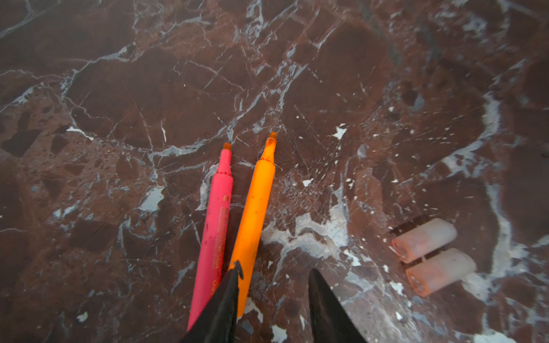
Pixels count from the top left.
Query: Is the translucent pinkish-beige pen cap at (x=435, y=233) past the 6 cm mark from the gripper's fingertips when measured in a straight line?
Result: Yep.
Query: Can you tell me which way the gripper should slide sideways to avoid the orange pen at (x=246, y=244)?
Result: right
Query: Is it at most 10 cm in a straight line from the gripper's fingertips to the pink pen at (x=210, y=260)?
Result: Yep.
